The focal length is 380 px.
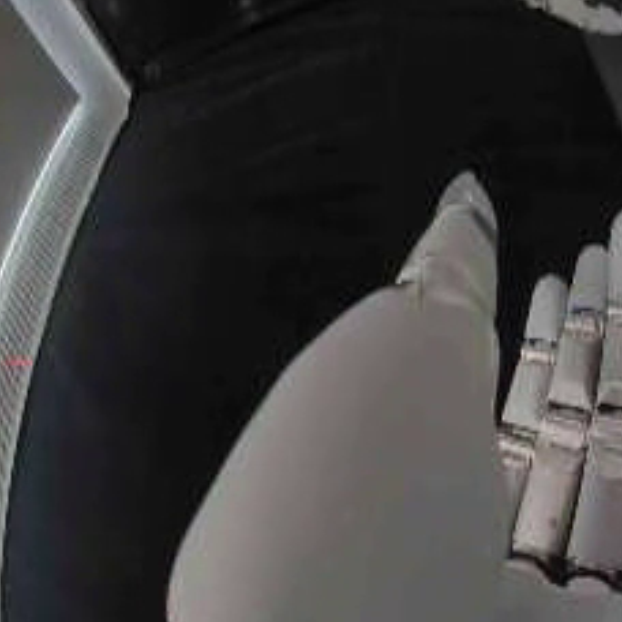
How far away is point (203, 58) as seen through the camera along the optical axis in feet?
5.30

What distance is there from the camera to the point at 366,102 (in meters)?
0.98

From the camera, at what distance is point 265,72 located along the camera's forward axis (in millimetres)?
1305

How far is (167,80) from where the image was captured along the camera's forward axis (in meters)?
1.68

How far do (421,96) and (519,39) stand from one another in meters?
0.35

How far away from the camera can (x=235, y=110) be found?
1.27 m

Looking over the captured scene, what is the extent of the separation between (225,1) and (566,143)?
146.8 centimetres

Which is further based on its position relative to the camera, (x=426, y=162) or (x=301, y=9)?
(x=301, y=9)

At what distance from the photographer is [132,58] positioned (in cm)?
161.9

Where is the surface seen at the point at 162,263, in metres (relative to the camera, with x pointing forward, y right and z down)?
(1.086, -0.443, -0.112)

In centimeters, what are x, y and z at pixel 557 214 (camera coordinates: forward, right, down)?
(60.2, 47.1, -16.3)

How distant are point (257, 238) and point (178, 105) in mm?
904

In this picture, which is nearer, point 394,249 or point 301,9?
point 394,249

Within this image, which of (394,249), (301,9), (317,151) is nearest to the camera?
(394,249)

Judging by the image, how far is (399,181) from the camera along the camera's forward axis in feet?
2.66

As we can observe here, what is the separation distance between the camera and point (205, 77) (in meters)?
1.51

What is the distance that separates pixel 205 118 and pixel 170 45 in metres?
0.58

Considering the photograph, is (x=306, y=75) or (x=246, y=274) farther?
(x=306, y=75)

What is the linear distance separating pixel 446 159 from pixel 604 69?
45.6 centimetres

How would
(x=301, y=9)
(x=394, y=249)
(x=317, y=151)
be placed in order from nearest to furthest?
(x=394, y=249) < (x=317, y=151) < (x=301, y=9)

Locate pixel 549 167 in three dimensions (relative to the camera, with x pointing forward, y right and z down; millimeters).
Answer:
(650, 489, -258)

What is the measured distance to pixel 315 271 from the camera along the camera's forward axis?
814 millimetres

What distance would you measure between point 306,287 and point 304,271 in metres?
0.04
